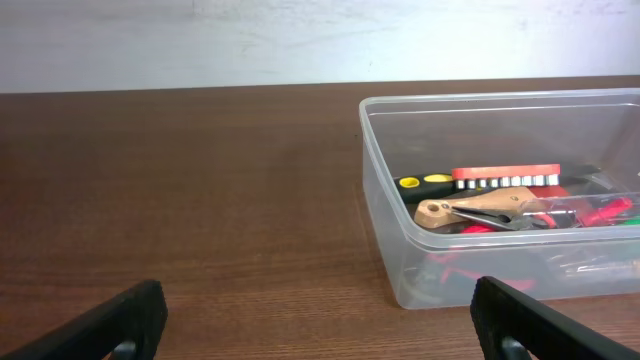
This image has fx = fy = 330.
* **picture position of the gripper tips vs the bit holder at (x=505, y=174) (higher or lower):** Lower.
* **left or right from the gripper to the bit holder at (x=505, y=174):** Right.
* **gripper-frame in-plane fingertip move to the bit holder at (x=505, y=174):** Right: 18.9 cm and down: 6.8 cm.
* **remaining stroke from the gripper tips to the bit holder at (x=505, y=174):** 23.1 cm.
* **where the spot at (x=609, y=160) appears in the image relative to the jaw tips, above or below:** Above.
